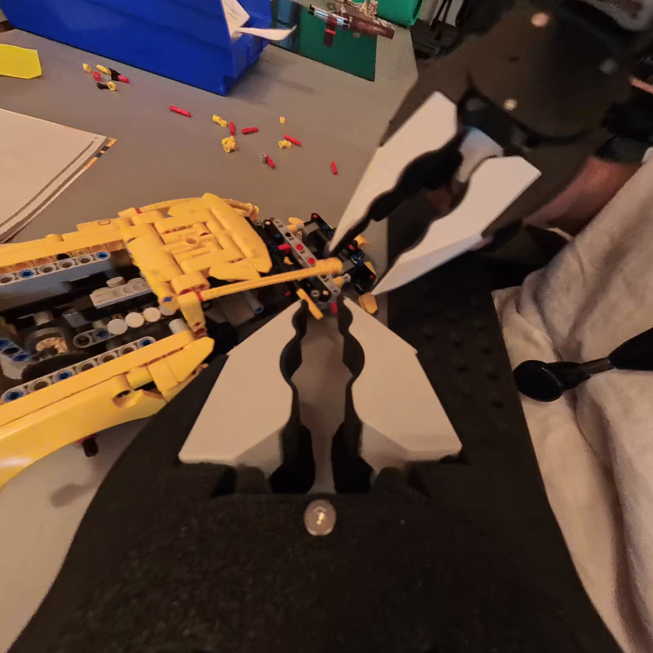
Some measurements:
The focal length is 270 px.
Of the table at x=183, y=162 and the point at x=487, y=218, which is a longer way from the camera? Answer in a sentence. Comparing how far the table at x=183, y=162 and the point at x=487, y=218 are from the camera, the farther is the table at x=183, y=162.
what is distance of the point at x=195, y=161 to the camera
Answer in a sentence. The point at x=195, y=161 sits 287 mm from the camera.
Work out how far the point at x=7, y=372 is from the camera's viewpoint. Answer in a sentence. The range from the camera to the point at x=7, y=372 is 135 mm.
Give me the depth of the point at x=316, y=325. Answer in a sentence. The distance between the camera and the point at x=316, y=325 comes out to 214 mm.
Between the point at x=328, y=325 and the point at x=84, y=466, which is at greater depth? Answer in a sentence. Looking at the point at x=328, y=325 and the point at x=84, y=466, the one further back is the point at x=328, y=325.
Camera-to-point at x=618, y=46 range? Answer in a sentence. Looking through the camera, the point at x=618, y=46 is about 127 mm away.
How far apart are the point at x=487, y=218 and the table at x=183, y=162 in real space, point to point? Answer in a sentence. The point at x=487, y=218 and the table at x=183, y=162 sit about 291 mm from each other.
